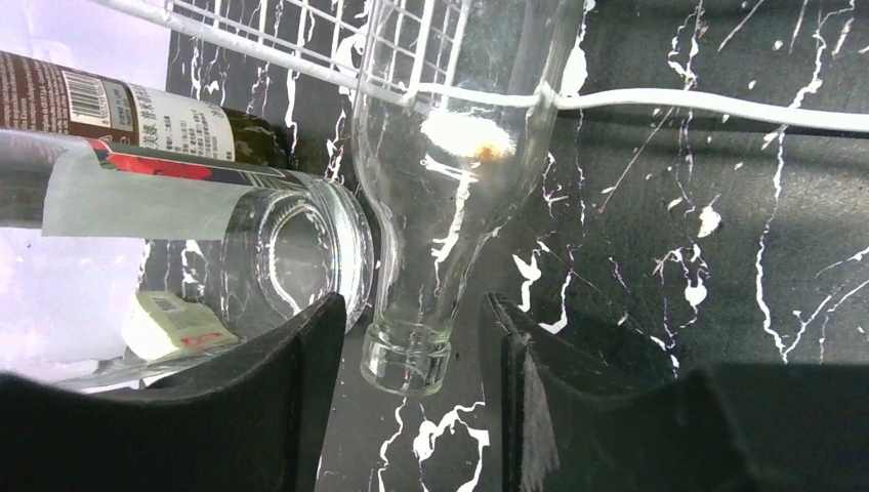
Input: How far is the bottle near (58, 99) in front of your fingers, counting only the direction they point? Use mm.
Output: 84
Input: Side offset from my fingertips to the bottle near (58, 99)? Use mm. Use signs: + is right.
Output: -146
